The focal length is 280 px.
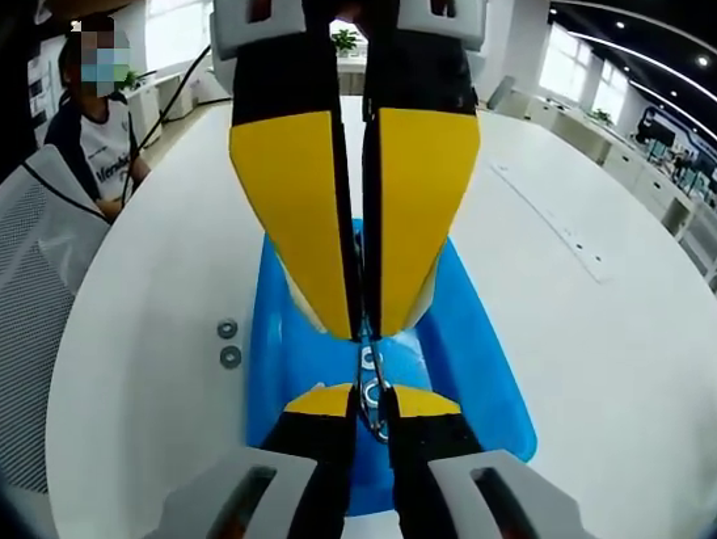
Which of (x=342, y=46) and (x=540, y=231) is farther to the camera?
(x=342, y=46)

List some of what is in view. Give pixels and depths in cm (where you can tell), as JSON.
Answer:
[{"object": "thin metal tweezers", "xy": [375, 416]}, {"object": "blue container", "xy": [479, 387], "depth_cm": 13.2}]

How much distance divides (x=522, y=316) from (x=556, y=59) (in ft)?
16.707

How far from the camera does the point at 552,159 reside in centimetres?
51.5

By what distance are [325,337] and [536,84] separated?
15.915 ft

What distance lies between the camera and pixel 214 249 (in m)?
0.232

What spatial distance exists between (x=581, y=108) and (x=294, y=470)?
5.897 m

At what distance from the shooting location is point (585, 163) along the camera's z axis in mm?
584

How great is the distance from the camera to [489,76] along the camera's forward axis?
286.9cm

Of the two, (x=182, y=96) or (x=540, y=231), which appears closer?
(x=540, y=231)

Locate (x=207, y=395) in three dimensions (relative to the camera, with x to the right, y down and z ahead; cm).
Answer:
(-9.6, 7.9, 14.4)

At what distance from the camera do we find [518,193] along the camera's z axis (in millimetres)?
354

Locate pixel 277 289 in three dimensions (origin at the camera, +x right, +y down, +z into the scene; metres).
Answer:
(-0.051, 0.012, 0.168)

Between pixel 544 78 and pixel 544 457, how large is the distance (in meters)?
5.005

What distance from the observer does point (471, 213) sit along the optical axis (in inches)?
11.85

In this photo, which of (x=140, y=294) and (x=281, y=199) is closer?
(x=281, y=199)

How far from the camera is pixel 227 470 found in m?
0.048

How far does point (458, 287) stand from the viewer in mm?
160
